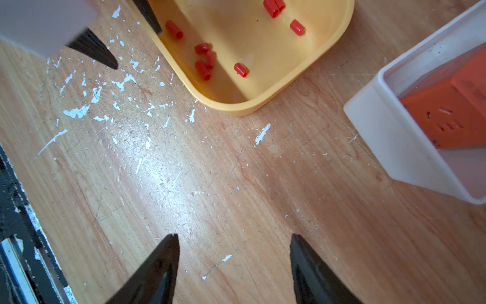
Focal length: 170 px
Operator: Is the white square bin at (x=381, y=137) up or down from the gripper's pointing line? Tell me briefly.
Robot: Go up.
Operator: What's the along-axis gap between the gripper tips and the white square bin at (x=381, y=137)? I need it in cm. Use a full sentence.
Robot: Along the gripper's pointing direction, the white square bin at (x=381, y=137) lies ahead of the fingertips by 8.8 centimeters.
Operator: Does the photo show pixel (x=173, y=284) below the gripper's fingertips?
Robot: Yes.
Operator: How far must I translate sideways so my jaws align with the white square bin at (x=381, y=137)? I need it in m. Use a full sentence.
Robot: The left/right displacement of the white square bin at (x=381, y=137) relative to the tool tip is 0.135 meters right.
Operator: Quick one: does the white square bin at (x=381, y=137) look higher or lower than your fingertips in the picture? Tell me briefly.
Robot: In the picture, the white square bin at (x=381, y=137) appears higher than the fingertips.
